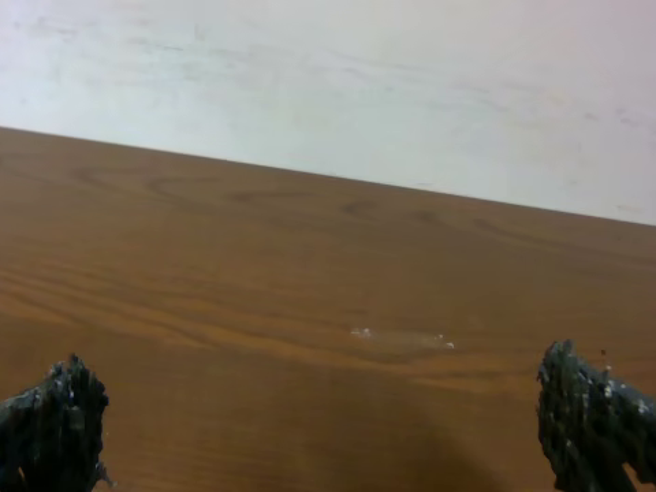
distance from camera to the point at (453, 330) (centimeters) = 38
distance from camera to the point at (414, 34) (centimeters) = 52
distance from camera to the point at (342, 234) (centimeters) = 49
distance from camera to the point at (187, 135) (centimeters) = 61
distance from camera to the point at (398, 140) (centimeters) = 59
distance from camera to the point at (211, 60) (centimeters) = 55
